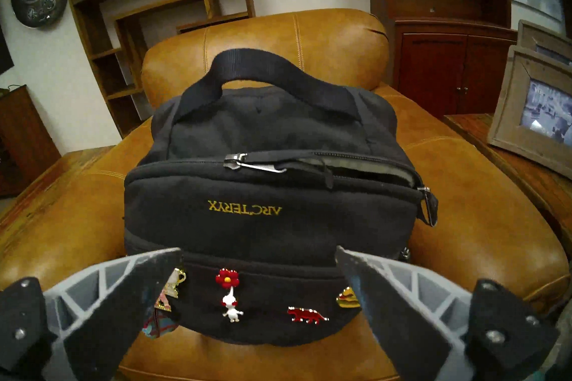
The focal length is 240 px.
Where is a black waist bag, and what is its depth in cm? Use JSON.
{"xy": [254, 179], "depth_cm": 15.6}
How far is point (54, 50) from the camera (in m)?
1.637
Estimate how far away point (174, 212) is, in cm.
17.4
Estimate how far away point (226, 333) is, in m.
0.207
